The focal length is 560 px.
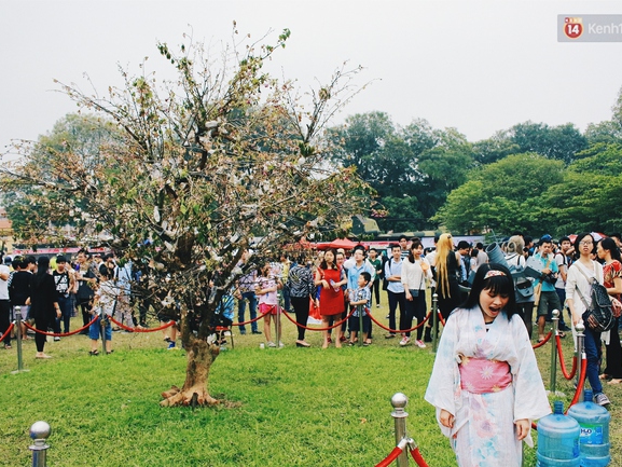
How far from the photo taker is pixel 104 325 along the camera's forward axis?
33.2ft

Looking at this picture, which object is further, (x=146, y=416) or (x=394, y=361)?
(x=394, y=361)

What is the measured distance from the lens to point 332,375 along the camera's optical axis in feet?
26.5

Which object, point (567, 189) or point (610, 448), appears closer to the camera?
point (610, 448)

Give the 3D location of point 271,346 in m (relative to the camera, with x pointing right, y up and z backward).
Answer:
(-0.75, -2.13, -10.64)

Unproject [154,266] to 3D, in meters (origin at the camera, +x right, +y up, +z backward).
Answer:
(-1.75, -0.37, -6.34)

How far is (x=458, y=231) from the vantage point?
4559 centimetres

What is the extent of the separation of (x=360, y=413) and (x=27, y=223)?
14.2 feet

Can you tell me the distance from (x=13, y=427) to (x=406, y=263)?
678cm

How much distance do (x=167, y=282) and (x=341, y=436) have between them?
2462 mm

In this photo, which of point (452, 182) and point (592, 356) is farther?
point (452, 182)

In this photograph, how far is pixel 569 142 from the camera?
61.7 m

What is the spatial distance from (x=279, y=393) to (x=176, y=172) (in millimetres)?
3098

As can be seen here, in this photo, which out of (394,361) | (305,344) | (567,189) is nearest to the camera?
(394,361)

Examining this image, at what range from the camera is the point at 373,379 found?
7.80 meters

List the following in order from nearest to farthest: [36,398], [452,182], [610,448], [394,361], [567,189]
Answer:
[610,448] < [36,398] < [394,361] < [567,189] < [452,182]

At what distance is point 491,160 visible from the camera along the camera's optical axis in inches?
2429

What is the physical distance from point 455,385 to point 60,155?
16.3ft

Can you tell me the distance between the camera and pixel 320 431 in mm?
5738

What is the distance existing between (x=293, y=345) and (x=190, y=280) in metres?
5.03

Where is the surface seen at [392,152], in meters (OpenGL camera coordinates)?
(8.08, 7.97, -55.51)

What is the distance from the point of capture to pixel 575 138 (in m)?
61.7

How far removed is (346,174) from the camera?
648 cm
